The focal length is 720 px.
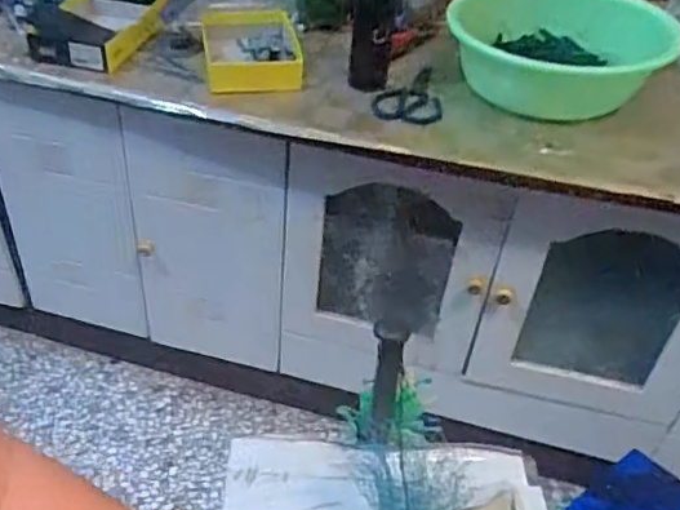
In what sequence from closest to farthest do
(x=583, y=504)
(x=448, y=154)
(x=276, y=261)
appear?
(x=448, y=154)
(x=583, y=504)
(x=276, y=261)

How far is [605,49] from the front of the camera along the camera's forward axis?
1.304 m

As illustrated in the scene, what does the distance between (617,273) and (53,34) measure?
3.172 ft

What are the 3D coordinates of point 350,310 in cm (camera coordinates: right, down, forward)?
(1.4, 10.6, 135.0)

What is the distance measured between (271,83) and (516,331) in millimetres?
584

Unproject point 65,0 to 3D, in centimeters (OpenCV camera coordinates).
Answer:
(-50.6, -46.2, 131.9)

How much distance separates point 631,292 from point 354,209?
442 millimetres

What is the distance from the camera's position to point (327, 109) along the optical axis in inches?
44.23

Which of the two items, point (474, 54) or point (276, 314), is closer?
point (474, 54)

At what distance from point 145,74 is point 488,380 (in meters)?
0.810

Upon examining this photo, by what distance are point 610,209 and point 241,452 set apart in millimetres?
670

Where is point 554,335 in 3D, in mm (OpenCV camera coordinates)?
(354, 140, 1269)

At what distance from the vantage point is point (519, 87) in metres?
1.170

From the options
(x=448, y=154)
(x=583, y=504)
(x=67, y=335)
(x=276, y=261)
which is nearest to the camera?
(x=448, y=154)

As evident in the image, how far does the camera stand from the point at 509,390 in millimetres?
1368

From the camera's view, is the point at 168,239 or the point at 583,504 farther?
the point at 168,239

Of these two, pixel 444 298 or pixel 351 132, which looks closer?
pixel 351 132

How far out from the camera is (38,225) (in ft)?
4.607

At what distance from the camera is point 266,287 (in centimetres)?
138.8

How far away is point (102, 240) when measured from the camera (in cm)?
140.5

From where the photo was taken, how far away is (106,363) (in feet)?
5.212

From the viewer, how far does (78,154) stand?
4.127 feet

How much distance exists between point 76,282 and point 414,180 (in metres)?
0.774
